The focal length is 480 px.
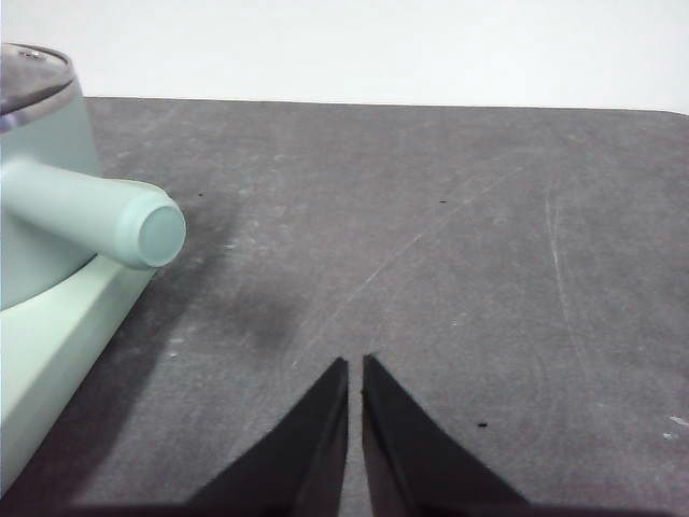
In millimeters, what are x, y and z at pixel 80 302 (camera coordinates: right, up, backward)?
(-133, -22, -238)

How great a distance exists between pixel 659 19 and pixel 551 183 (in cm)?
31.2

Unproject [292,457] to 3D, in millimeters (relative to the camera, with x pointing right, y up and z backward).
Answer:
(-10, -32, -77)

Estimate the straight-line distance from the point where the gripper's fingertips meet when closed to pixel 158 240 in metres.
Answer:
0.107

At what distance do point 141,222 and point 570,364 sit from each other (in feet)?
0.790

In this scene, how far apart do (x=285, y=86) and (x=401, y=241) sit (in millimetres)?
386

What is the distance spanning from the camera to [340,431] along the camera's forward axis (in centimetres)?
10.1

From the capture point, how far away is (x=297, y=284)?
1.118ft

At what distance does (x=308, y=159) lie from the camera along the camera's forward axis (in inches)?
20.55

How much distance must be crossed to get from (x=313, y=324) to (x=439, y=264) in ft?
0.371

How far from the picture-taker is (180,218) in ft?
0.645

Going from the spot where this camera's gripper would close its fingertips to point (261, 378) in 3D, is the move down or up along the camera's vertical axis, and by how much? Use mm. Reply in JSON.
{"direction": "down", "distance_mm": 38}

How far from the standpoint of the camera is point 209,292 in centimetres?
33.2

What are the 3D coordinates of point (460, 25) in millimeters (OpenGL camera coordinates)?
(136, 295, -620)

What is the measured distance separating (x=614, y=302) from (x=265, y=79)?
0.530 metres

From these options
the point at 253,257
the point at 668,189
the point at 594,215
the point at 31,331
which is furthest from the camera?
the point at 668,189

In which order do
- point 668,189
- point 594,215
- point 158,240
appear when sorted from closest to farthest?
point 158,240 → point 594,215 → point 668,189

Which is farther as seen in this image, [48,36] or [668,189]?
[48,36]

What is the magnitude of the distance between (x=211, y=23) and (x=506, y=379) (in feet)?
1.930

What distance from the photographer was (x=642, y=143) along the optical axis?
57.4 centimetres

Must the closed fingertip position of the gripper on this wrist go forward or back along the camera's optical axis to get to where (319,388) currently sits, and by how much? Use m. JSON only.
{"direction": "back", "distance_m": 0.021}

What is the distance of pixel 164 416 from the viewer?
0.815ft

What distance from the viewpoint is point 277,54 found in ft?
2.140

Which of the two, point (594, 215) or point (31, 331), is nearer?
point (31, 331)

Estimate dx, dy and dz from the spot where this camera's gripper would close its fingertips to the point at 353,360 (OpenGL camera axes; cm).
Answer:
(-0.1, -3.0, -16.0)

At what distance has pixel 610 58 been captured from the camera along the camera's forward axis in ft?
2.066

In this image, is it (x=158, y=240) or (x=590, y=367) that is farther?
(x=590, y=367)
